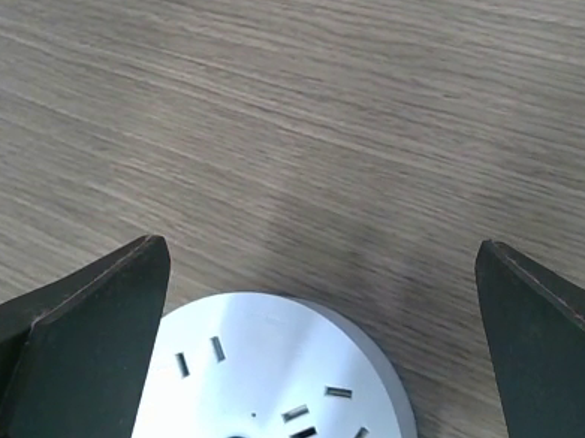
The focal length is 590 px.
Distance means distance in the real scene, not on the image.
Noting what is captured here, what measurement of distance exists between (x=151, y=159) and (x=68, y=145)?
0.139 ft

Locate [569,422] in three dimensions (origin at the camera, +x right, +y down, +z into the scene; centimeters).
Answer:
(4.5, 3.3, 9.3)

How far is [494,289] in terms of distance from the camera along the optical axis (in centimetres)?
13.5

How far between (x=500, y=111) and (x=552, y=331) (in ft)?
0.367

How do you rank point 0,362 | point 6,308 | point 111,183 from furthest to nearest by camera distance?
1. point 111,183
2. point 6,308
3. point 0,362

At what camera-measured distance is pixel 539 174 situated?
186 millimetres

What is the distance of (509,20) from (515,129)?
0.040 metres

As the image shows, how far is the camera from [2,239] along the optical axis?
257mm

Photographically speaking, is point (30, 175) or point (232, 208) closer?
point (232, 208)

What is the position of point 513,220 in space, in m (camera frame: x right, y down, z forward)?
(0.072, 0.000, 0.187)

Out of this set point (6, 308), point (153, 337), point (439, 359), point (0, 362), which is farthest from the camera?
point (439, 359)

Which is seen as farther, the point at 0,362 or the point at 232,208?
the point at 232,208

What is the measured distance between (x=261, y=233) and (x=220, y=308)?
0.128 ft

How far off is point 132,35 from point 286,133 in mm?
86

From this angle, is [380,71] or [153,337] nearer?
[153,337]

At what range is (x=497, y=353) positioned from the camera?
0.437 ft

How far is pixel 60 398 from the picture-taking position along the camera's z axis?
0.097m

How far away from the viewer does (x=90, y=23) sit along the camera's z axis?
258 mm

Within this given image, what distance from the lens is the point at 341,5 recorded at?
0.714ft

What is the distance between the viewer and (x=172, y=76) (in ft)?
0.785

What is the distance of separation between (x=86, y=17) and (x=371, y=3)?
0.130 m

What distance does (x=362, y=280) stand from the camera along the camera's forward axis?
0.661 ft

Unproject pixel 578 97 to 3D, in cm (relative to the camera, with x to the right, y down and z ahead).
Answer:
(9.4, -4.0, 18.4)
